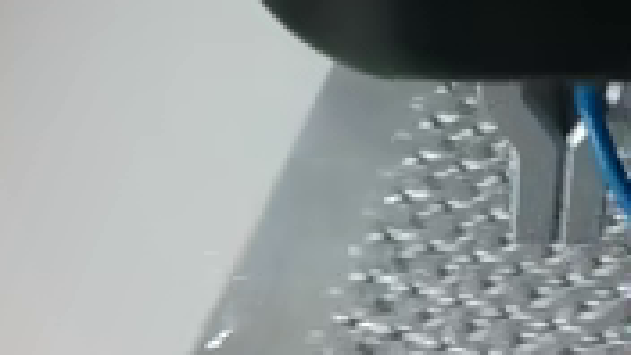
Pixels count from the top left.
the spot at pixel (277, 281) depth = 465 mm
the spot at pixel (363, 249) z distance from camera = 460 mm
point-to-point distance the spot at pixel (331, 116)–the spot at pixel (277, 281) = 83 mm
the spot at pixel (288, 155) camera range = 497 mm
